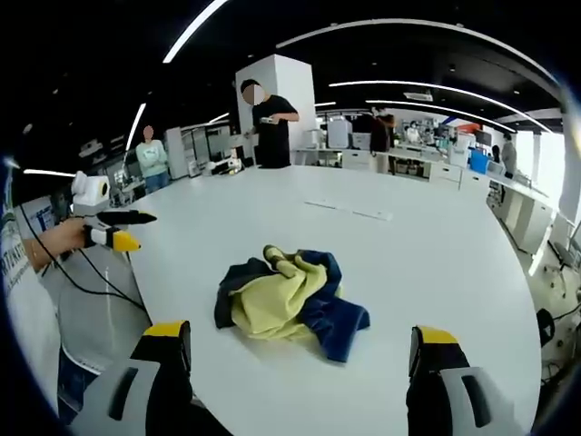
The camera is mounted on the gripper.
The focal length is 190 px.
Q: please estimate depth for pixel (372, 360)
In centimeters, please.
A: Approximately 18.5cm.
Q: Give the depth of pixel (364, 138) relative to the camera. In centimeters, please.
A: Approximately 211.7cm.
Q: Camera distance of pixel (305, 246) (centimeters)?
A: Approximately 41.7cm.
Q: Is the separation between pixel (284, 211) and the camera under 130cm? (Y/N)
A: Y.
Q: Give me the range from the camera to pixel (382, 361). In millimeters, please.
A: Approximately 180mm.
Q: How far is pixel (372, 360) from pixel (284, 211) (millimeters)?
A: Approximately 497mm.
